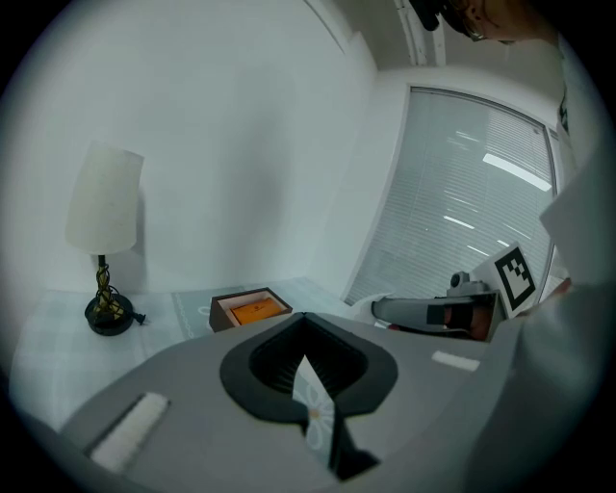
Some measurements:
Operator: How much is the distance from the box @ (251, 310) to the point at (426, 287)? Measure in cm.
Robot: 81.8 cm
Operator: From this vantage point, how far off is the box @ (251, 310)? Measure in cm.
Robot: 36.4 cm
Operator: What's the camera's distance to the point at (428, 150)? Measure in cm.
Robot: 63.1 cm
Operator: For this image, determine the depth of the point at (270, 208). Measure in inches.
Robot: 22.3 in
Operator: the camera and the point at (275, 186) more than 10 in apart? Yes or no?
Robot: yes
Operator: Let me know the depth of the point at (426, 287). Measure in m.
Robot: 0.619 m
